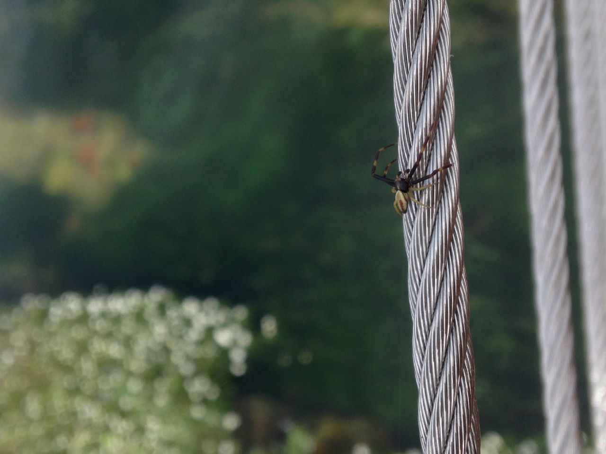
the spider at (405,181) real width (centimetres) ... 1.3
